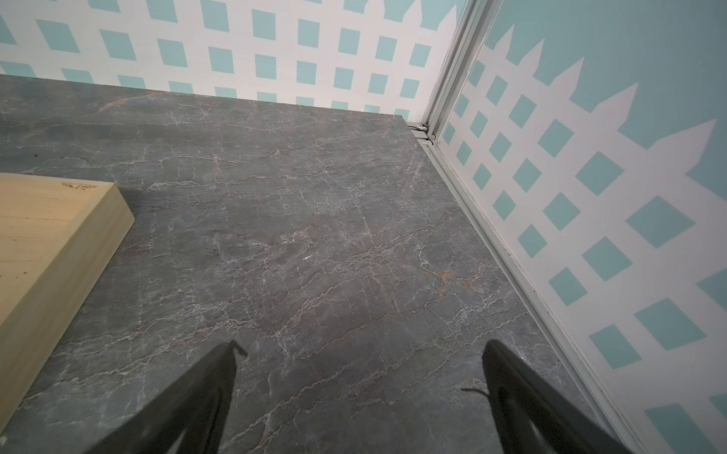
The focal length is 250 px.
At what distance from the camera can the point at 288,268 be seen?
21.3 centimetres

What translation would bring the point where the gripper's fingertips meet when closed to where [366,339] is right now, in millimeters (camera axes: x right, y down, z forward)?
(6, 32, 93)

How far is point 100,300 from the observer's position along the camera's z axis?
0.553 feet

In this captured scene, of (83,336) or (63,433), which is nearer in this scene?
(63,433)

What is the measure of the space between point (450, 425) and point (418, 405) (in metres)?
0.022

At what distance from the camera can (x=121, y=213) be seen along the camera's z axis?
0.649 ft

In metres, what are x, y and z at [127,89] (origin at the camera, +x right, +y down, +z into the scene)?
(-0.304, -0.160, 0.334)

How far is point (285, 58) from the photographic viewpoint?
0.382 metres

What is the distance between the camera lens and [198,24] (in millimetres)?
335

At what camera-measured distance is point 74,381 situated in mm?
140

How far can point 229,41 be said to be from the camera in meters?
0.354

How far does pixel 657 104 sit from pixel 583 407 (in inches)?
9.40

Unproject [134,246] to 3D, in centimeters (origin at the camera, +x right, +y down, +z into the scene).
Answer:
(-17.5, 1.9, 19.9)

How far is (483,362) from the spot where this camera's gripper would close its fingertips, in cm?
4.8

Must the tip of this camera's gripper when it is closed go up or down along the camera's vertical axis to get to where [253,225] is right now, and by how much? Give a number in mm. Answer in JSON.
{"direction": "up", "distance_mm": 46}

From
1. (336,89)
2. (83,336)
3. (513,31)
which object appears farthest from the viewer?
(336,89)

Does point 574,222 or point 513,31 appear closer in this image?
point 574,222

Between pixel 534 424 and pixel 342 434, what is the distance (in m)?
0.118

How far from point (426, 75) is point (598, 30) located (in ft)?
0.764

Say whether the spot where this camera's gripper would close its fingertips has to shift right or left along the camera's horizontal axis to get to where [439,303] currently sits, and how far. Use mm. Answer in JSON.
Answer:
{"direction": "right", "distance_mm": 70}

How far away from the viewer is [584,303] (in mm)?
268

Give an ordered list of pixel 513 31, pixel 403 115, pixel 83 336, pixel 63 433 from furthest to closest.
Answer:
pixel 403 115 → pixel 513 31 → pixel 83 336 → pixel 63 433

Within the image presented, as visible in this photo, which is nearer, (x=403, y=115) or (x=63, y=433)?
(x=63, y=433)

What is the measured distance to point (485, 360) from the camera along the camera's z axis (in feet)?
0.318

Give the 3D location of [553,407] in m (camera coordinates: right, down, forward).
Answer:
(0.050, 0.044, 0.065)

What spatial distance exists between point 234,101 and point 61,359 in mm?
330

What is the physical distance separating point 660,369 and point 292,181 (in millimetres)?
372
